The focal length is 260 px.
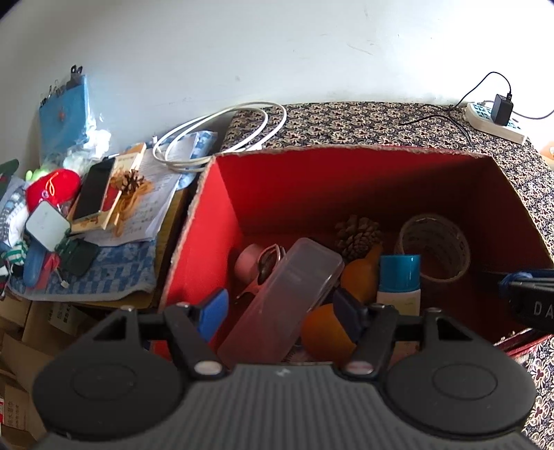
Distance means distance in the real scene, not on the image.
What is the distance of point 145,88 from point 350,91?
0.506 meters

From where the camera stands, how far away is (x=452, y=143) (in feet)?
1.363

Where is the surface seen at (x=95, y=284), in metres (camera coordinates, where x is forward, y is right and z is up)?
(0.320, -0.302, -0.088)

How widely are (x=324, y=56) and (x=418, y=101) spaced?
0.261 metres

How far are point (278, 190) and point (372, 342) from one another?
20.4 cm

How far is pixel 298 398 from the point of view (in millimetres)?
49

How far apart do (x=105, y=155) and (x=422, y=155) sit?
2.392ft

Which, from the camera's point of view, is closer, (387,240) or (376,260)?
(376,260)

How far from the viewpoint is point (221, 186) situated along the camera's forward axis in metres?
0.244

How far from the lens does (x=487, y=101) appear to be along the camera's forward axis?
1.509ft

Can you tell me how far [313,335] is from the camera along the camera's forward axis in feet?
0.602

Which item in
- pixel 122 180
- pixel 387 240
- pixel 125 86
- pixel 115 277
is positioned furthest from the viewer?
pixel 125 86

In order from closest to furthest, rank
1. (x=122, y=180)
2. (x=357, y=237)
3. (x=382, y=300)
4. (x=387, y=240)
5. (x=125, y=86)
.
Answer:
(x=382, y=300), (x=357, y=237), (x=387, y=240), (x=122, y=180), (x=125, y=86)

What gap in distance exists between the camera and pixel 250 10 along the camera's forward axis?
387 mm

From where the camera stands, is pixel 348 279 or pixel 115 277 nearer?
pixel 348 279

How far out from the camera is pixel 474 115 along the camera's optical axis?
0.430 metres

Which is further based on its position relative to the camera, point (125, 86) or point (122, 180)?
point (125, 86)

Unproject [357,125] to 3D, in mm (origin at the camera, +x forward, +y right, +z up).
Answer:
(470, 143, 207)

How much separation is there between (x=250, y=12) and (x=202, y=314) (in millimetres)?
568

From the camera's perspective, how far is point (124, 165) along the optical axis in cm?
45.5

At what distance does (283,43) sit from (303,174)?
40.4 centimetres

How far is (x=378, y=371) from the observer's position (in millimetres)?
57

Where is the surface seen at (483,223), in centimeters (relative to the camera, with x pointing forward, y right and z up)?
(22.4, 22.0, 0.7)
